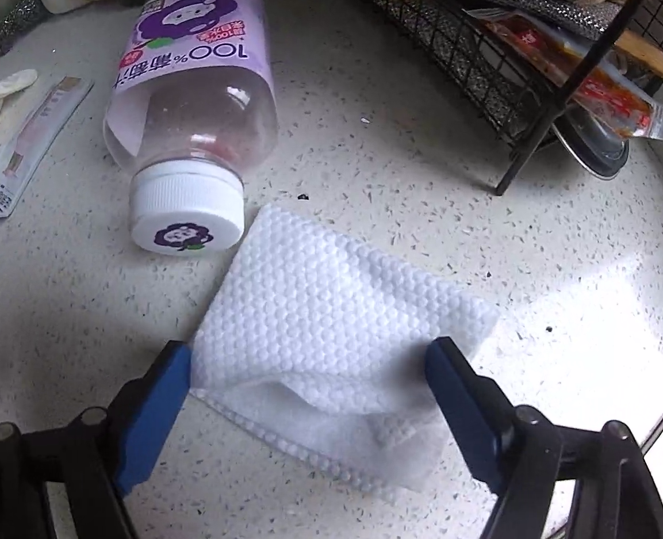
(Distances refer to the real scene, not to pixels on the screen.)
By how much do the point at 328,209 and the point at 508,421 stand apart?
0.09 meters

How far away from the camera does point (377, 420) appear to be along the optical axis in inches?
4.22

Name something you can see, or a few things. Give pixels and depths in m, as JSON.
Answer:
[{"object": "bottle cap", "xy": [187, 214], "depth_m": 0.097}, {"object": "white wipe", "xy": [342, 318], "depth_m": 0.114}]

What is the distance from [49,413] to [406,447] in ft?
0.48

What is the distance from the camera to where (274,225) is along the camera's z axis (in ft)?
0.41

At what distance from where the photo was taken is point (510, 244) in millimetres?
125

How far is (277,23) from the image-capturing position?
0.17m

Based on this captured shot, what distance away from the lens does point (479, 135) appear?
0.459 feet

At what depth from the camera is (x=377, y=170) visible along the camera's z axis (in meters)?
0.13

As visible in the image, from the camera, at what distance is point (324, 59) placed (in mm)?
154

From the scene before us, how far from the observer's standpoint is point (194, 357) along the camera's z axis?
0.363ft

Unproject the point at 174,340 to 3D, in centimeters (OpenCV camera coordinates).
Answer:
(-5.1, 2.4, 10.4)

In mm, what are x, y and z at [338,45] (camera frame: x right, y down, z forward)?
(6, -117, 157)

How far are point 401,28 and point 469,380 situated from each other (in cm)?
18.0

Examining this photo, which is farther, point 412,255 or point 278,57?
point 278,57

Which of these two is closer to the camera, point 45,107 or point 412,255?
point 412,255

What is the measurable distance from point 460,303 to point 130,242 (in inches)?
5.09

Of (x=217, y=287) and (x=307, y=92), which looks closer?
(x=217, y=287)
